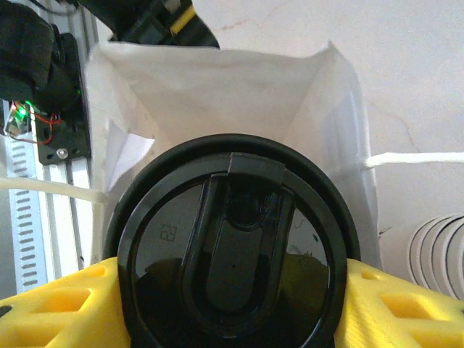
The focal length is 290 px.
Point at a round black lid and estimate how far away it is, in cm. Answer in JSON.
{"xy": [235, 232], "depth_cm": 8.1}
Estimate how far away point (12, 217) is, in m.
0.38
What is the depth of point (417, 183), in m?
0.39
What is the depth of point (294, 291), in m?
0.08
